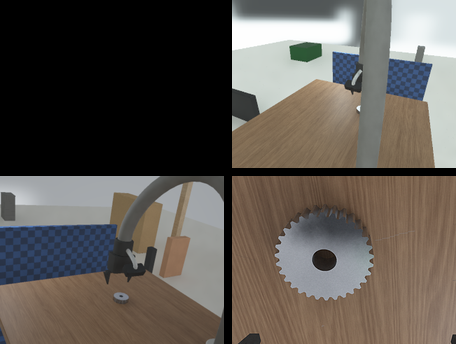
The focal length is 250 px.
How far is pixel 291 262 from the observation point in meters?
0.150

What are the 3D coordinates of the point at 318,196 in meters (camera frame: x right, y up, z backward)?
(-0.015, 0.037, -0.148)

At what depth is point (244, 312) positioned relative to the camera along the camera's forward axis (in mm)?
190

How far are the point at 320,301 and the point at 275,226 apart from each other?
0.207ft

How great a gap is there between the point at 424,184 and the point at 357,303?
0.094 m

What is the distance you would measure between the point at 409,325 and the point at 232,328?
138 millimetres

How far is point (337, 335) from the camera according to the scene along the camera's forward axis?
19.8 centimetres

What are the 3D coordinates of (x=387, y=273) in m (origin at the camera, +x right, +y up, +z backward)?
(0.030, -0.009, -0.170)

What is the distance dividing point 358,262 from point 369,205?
0.034 meters

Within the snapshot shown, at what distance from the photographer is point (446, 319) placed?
18.7 cm

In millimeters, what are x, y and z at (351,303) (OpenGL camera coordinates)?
(6, -32, -183)

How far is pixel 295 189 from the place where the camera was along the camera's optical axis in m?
0.146

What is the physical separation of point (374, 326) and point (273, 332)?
8.1 centimetres

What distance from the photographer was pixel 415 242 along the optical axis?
159 mm

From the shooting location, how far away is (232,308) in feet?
0.620

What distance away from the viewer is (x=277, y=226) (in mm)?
157

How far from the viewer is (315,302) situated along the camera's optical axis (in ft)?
0.604

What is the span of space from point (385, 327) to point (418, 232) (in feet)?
0.261
